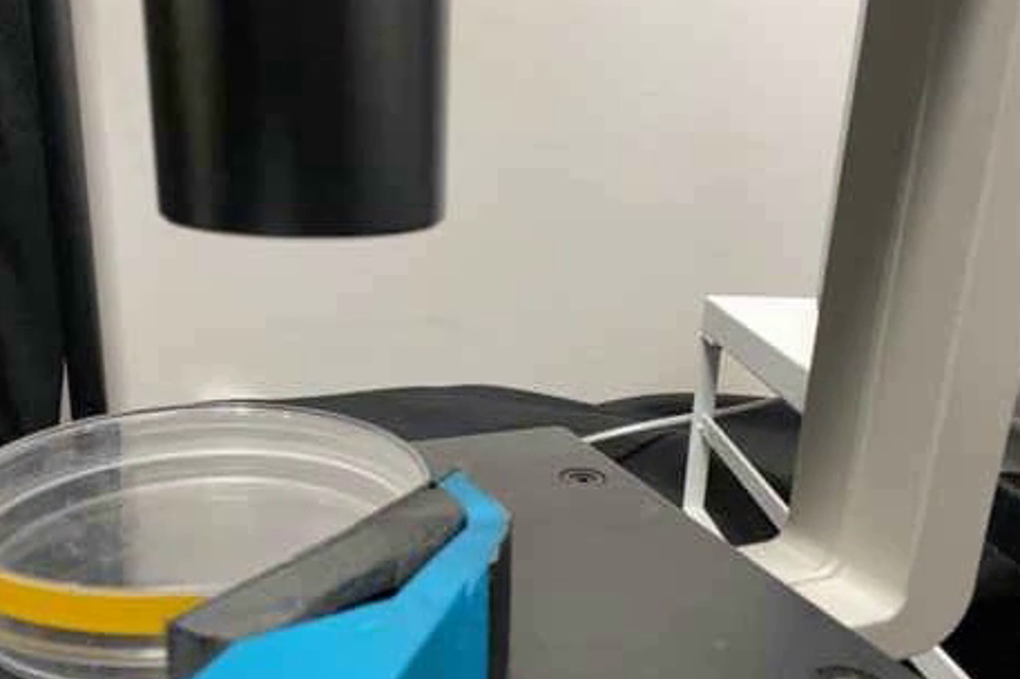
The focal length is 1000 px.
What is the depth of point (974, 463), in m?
0.218
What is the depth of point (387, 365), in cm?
93.9
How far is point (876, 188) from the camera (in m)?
0.217
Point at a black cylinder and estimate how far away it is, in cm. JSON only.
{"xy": [295, 59], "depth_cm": 13.1}
